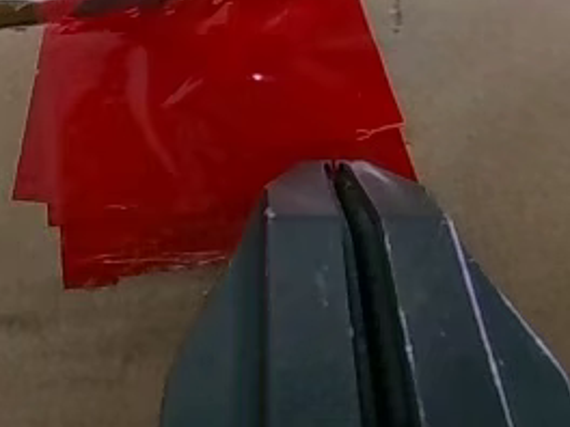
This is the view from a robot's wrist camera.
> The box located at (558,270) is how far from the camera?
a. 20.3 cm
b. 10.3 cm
b
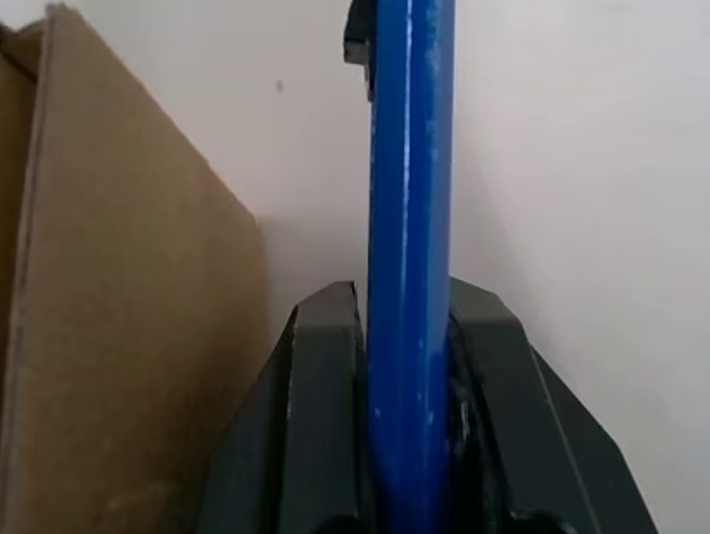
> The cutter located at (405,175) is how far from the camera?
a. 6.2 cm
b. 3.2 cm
a
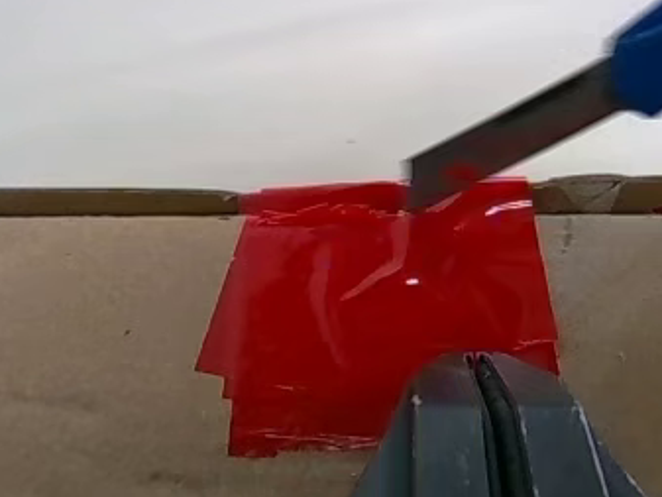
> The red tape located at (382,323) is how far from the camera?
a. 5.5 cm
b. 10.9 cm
b
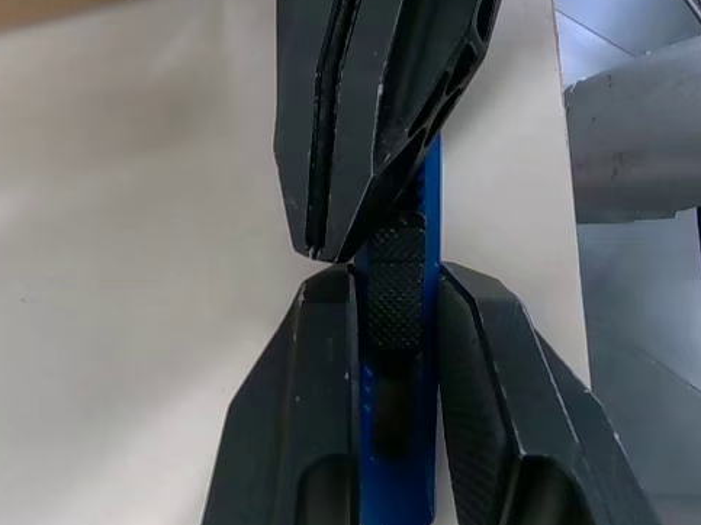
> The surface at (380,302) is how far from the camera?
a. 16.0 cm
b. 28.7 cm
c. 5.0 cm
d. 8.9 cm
d
